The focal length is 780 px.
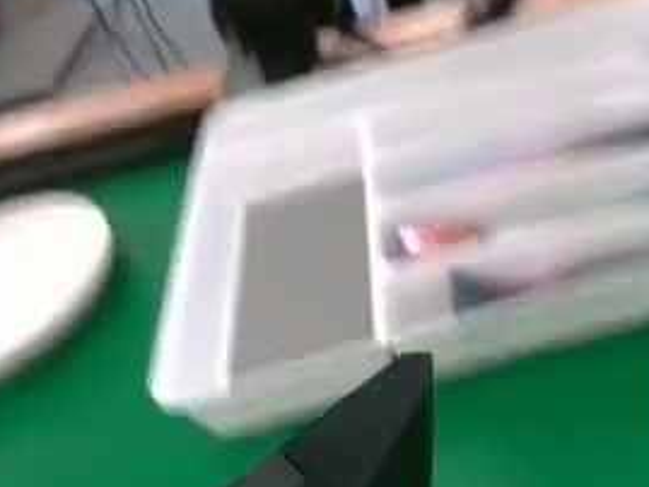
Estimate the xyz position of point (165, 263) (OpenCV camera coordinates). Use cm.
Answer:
(-11.5, 1.6, 62.0)

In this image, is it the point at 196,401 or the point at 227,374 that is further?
the point at 227,374

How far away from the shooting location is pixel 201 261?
533 mm

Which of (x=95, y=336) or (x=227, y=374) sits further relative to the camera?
(x=95, y=336)

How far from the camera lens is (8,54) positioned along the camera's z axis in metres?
4.29

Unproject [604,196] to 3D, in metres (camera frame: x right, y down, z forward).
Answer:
(0.171, -0.029, 0.460)

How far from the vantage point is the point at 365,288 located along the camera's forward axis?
1.677ft

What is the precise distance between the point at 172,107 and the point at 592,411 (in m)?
0.55

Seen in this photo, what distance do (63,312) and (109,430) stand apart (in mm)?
108

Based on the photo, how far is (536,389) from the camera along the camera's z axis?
1.329 feet

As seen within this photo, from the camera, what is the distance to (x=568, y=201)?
463 mm

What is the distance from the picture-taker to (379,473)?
0.07m

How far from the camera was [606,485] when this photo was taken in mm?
347

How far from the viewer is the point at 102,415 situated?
1.692 ft

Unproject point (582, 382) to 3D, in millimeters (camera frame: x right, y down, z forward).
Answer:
(136, 74, 396)

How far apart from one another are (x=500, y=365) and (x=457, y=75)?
26.2 cm

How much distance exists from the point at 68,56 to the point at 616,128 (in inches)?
150.49

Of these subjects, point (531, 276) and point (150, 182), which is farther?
point (150, 182)

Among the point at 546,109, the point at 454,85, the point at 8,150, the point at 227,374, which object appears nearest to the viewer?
the point at 227,374

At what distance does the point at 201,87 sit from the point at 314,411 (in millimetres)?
457

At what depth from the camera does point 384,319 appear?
0.42 metres

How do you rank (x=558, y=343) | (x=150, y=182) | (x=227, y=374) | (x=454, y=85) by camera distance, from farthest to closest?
(x=150, y=182) → (x=454, y=85) → (x=227, y=374) → (x=558, y=343)

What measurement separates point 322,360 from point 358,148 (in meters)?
0.25
